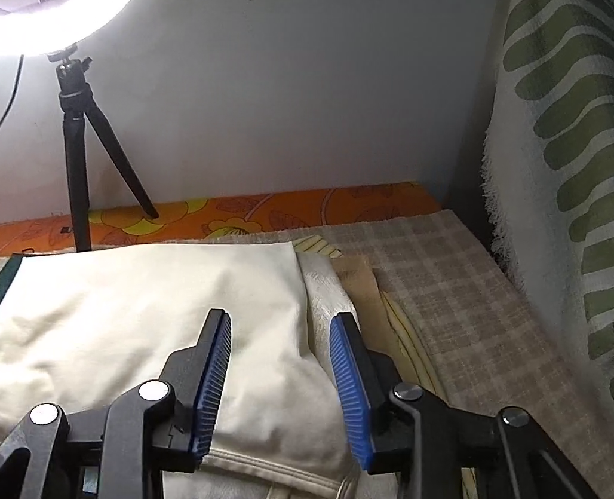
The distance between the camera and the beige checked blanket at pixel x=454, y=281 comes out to 36.7cm.
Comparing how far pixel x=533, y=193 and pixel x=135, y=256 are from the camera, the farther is pixel x=533, y=193.
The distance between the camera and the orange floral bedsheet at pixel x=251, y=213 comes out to 43.5cm.
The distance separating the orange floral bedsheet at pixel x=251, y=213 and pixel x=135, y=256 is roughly 19.6cm.
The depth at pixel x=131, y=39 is 28.9cm.
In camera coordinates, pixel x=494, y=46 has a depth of 40.1cm.
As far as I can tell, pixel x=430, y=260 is 38.9cm from the camera.
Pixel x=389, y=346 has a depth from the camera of 29.2cm.
